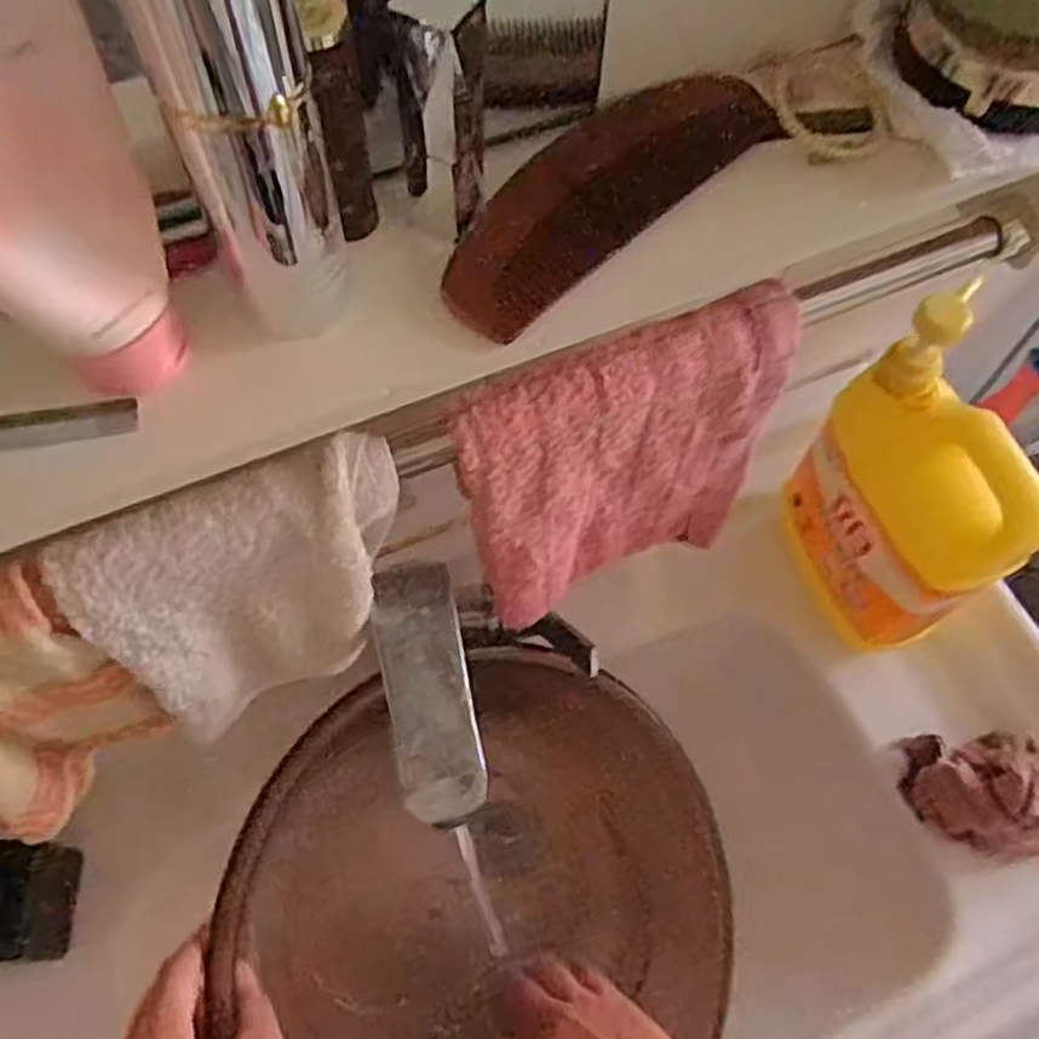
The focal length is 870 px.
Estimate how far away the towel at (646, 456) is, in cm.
45.8
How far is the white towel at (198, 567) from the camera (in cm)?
39.9
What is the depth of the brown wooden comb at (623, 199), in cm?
32.5
